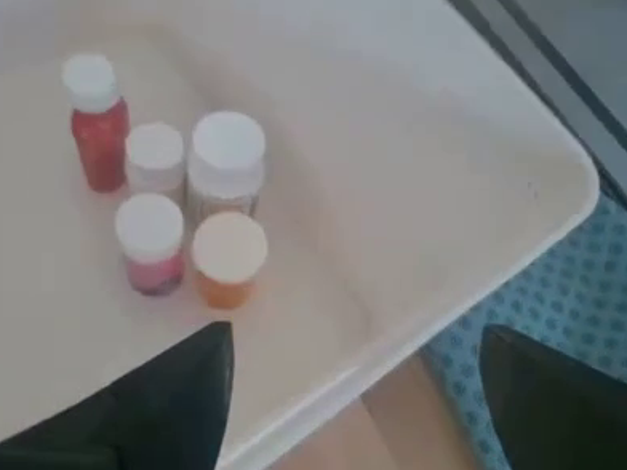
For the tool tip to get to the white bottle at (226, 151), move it 0.062 m left, 0.015 m up and 0.219 m forward.
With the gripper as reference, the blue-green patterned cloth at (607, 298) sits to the right.
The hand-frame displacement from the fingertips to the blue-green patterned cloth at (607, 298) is 0.211 m right, 0.099 m down and 0.261 m forward.
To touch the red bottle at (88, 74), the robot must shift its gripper 0.139 m left, 0.058 m up and 0.221 m forward.
